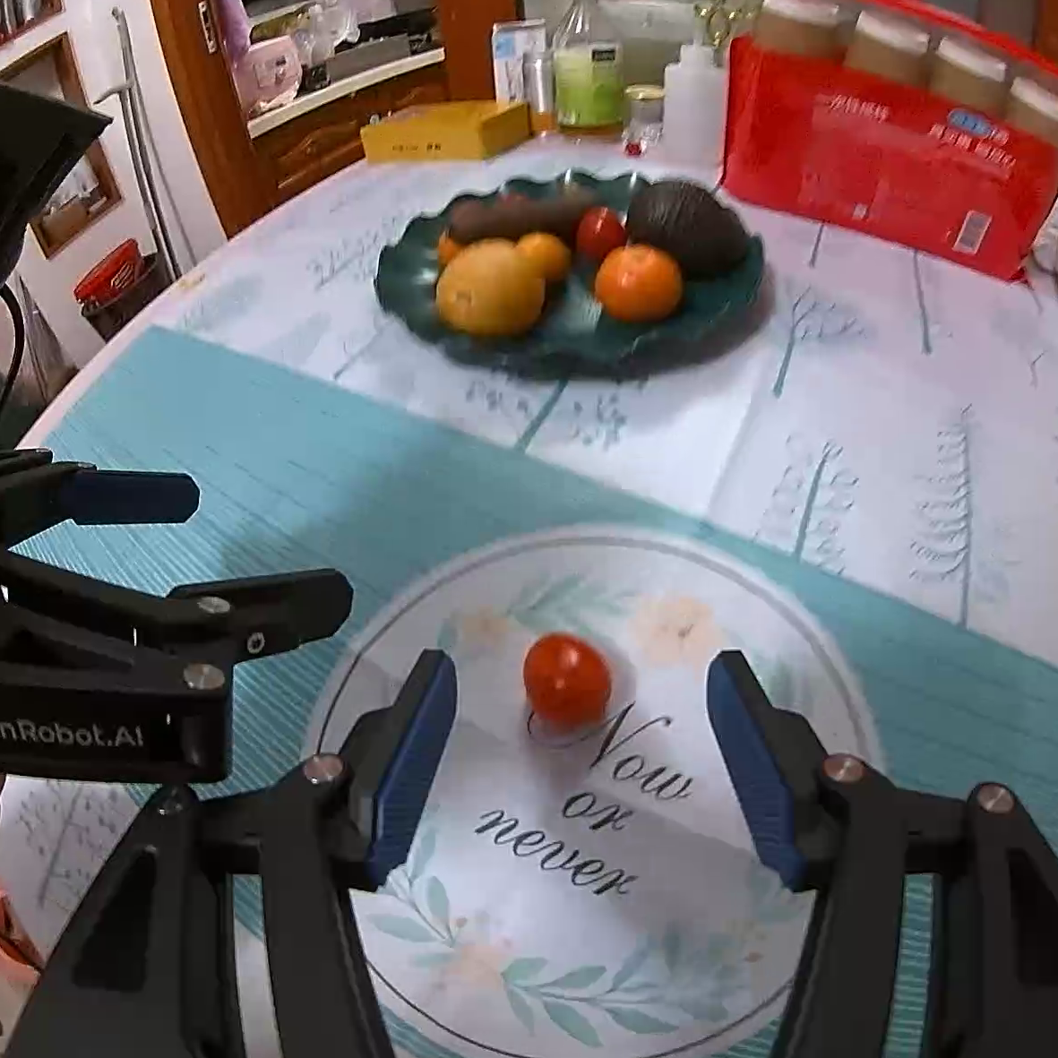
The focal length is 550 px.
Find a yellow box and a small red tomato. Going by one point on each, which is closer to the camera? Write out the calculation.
Yellow box: at (477, 130), depth ≈ 45.4 cm
Small red tomato: at (566, 675), depth ≈ 16.2 cm
Depths: 16.2 < 45.4
Answer: small red tomato
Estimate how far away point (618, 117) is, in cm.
47.7
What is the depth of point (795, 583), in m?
0.199
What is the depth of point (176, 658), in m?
0.074
